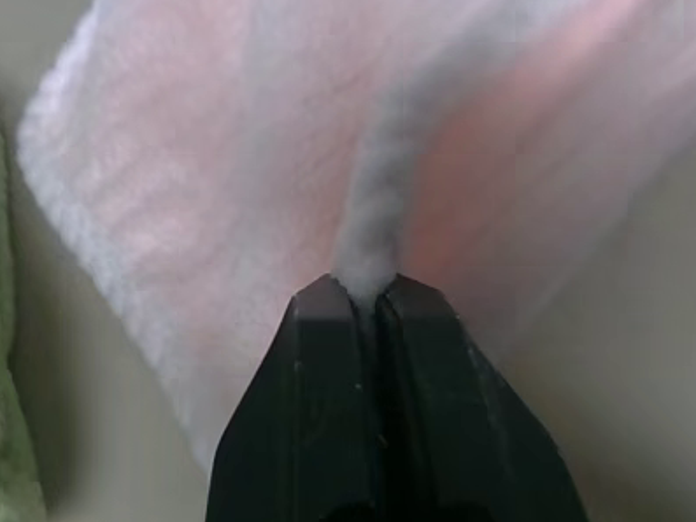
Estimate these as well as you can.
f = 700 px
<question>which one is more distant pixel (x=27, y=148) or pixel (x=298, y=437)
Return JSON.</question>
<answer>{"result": "pixel (x=27, y=148)"}</answer>
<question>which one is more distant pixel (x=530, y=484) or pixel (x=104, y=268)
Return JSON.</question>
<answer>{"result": "pixel (x=104, y=268)"}</answer>
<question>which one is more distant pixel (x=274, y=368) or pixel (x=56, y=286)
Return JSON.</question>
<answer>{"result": "pixel (x=56, y=286)"}</answer>
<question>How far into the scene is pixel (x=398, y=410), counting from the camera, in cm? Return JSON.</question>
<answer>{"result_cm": 7.0}</answer>
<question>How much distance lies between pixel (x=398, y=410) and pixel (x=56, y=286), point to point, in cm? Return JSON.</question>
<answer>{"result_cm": 13.7}</answer>
